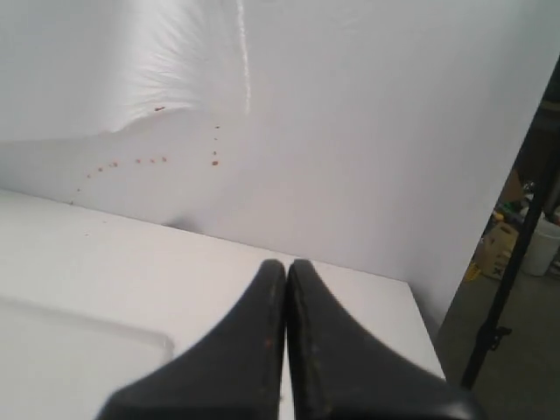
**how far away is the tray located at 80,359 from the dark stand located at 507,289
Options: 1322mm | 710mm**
710mm

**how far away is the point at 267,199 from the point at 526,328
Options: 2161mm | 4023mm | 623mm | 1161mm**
2161mm

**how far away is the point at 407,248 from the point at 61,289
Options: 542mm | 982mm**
542mm

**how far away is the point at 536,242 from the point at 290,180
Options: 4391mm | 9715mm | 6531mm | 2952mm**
2952mm

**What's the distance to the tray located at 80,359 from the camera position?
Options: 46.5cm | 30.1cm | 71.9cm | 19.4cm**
46.5cm

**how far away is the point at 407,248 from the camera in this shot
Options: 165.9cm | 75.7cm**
75.7cm

